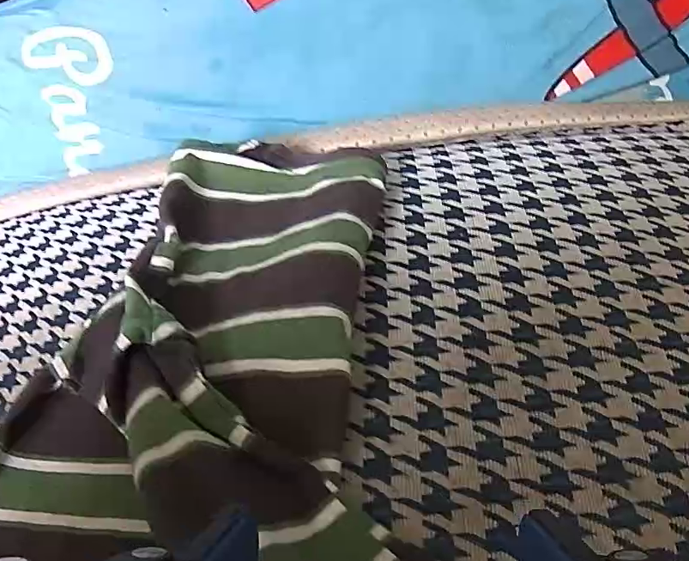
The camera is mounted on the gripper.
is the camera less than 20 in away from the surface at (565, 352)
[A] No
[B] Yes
B
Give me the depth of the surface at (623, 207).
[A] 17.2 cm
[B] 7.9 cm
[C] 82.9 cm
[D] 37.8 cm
D
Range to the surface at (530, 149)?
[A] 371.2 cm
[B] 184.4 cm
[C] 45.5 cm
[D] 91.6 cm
C
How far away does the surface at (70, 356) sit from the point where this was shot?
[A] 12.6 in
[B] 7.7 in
A
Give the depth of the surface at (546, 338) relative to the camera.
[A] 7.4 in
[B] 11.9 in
B
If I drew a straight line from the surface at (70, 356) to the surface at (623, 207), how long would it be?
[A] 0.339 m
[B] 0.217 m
A
